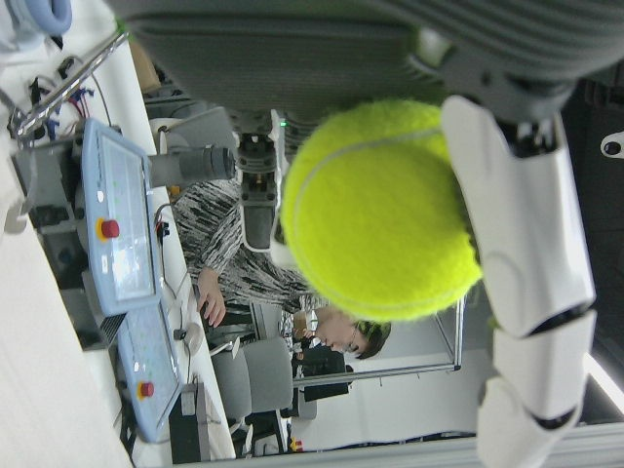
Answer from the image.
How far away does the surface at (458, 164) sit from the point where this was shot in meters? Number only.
0.097
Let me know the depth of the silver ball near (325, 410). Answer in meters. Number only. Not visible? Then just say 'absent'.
absent
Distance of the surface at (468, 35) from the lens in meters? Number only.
0.073
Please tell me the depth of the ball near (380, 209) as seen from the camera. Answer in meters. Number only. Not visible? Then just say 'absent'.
0.118
